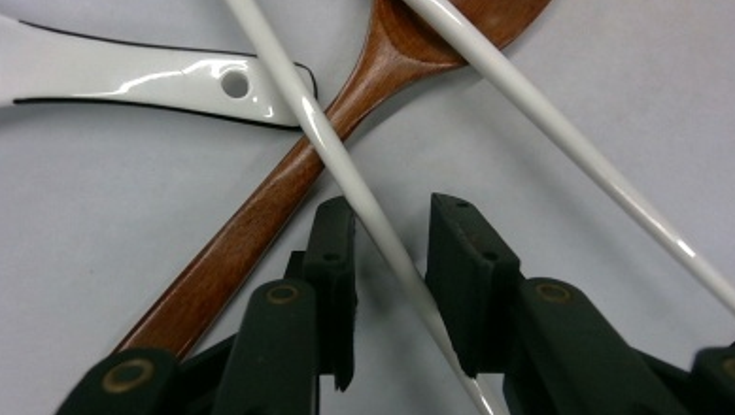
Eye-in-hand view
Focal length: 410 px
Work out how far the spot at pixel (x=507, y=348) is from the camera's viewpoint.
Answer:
7.5 cm
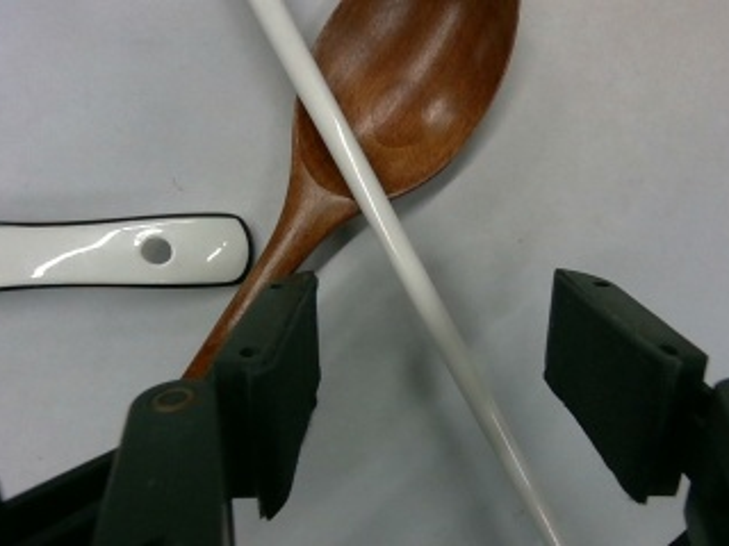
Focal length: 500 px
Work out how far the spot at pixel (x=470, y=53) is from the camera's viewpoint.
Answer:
10.6 cm
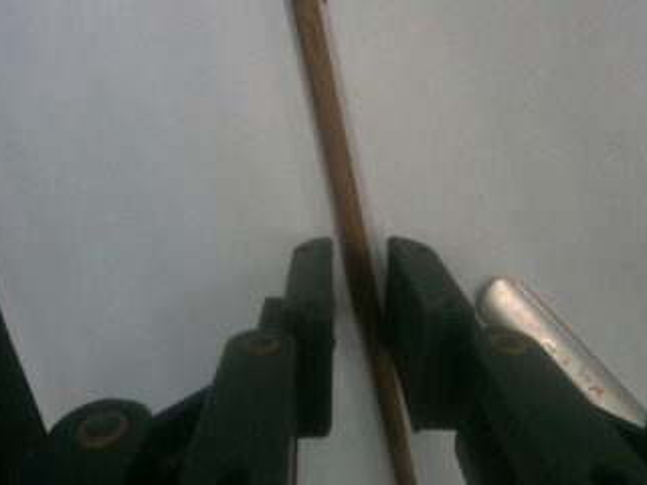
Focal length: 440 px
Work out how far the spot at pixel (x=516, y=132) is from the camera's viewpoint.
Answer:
11.3 cm
